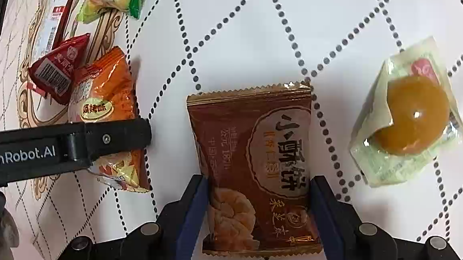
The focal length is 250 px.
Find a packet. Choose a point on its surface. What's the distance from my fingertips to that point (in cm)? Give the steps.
Where the fingertips would meet: pixel (259, 184), depth ~ 12.9 cm
Packet: pixel (251, 134), depth ~ 11.0 cm
Ahead = object depth - fingertip depth = 11.0 - 12.9 = -1.9 cm
Right of the fingertips ~ -0.4 cm
Down from the fingertips ~ -2.9 cm
Straight-line distance = sqrt(ahead**2 + right**2 + down**2) = sqrt((-1.9)**2 + (-0.4)**2 + (-2.9)**2) = 3.5 cm
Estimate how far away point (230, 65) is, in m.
0.133
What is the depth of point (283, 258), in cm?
12.3
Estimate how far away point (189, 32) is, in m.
0.142
